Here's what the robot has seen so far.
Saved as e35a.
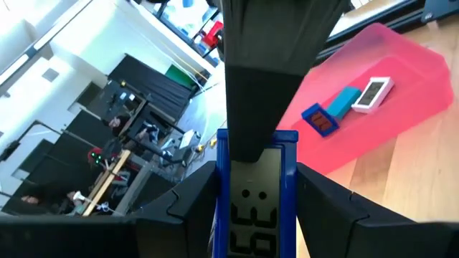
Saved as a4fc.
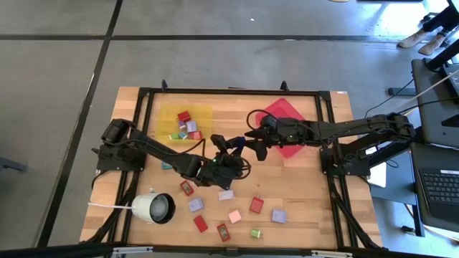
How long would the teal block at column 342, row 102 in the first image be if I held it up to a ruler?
6.2 cm
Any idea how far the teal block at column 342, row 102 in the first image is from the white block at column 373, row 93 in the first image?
5.1 cm
